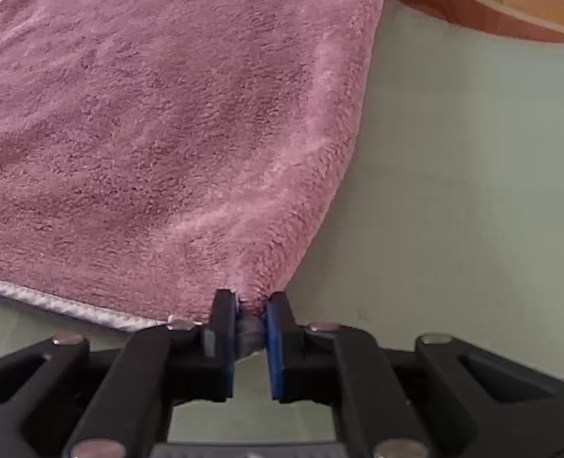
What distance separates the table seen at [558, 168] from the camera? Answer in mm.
232 mm
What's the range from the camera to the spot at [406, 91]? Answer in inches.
10.4 in
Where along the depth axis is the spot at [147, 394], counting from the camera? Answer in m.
0.073 m
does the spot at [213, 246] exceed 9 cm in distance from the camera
yes
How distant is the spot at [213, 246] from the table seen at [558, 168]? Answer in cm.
17.3 cm
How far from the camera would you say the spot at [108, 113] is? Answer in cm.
26.0 cm
